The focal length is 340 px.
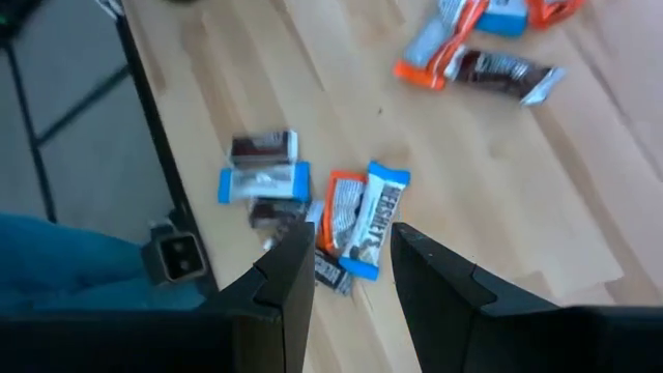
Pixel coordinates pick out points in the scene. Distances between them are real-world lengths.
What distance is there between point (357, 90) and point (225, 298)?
0.252 m

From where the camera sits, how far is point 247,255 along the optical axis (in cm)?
32.9

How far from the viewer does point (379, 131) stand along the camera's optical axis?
28.1 cm

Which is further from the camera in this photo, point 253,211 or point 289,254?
point 253,211

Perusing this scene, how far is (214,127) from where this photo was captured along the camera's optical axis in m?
0.348

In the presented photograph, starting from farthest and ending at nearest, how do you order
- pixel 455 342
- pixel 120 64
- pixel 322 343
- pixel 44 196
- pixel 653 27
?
pixel 44 196
pixel 120 64
pixel 322 343
pixel 653 27
pixel 455 342

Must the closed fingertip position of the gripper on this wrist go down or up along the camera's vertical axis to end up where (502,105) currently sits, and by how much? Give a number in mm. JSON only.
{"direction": "up", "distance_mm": 76}

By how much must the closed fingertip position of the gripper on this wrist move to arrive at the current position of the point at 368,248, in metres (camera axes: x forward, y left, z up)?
(0.158, -0.021, -0.032)

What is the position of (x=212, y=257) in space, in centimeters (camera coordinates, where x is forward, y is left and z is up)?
(34.5, 11.9, -7.5)

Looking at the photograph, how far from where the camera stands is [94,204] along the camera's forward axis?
1.625 metres

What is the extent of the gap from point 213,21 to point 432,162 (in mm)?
269

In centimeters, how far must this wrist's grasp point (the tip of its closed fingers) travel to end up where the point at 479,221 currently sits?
17.4

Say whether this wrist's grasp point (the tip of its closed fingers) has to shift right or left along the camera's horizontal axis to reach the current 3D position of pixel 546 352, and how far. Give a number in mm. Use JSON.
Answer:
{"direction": "right", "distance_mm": 16}

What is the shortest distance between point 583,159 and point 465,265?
0.211 m

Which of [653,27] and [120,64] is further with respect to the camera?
[120,64]

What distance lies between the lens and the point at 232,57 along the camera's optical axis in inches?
13.44

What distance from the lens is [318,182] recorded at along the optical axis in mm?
301

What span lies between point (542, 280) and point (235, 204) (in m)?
0.267

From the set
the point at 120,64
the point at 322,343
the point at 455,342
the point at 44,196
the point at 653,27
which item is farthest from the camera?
the point at 44,196

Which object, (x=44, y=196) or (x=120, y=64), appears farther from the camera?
(x=44, y=196)

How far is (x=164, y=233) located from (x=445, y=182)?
0.261 m

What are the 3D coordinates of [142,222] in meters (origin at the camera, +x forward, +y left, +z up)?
(1.491, 0.831, -0.170)

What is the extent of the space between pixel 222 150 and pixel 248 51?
103 millimetres

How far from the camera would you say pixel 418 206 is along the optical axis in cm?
26.7

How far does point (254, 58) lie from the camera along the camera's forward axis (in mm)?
331

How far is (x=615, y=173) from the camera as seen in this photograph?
21.8 cm

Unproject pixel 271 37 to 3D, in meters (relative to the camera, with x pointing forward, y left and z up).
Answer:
(0.324, 0.055, 0.141)
